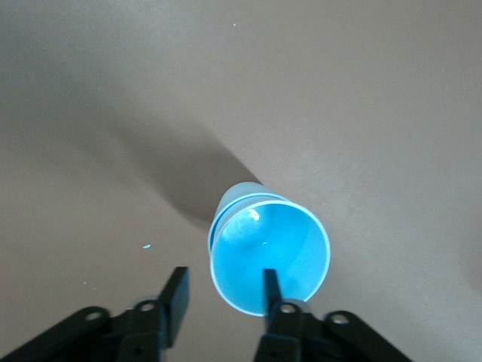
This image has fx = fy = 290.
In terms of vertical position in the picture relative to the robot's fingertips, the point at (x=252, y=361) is further down.
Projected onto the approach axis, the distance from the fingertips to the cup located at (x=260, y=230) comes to 4.8 inches.
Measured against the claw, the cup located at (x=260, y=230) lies right.
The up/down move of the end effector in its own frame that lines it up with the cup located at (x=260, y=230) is 0.3 inches up.
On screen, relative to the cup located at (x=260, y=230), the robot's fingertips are lower.
